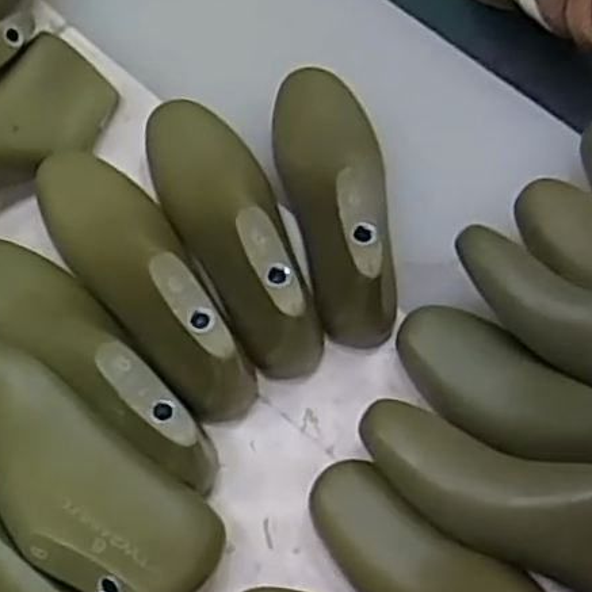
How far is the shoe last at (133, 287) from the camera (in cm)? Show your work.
Edges: (46, 159), (252, 404)
Actual size: about 21.0 cm
Size in the image = sqrt((252 - 46)^2 + (404 - 159)^2) = 320 px
Focal length: about 850 px
Distance = focal length * actual size / size in the image = 850 * 21.0 / 320 = 55.8 cm
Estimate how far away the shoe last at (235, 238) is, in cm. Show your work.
Edges: (164, 102), (314, 370)
Actual size: about 20.7 cm
Size in the image = sqrt((314 - 164)^2 + (370 - 102)^2) = 307 px
Distance = focal length * actual size / size in the image = 850 * 20.7 / 307 = 57.3 cm
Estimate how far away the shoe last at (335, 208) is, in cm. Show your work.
Edges: (300, 68), (381, 345)
Actual size: about 20.1 cm
Size in the image = sqrt((381 - 300)^2 + (345 - 68)^2) = 289 px
Distance = focal length * actual size / size in the image = 850 * 20.1 / 289 = 59.1 cm
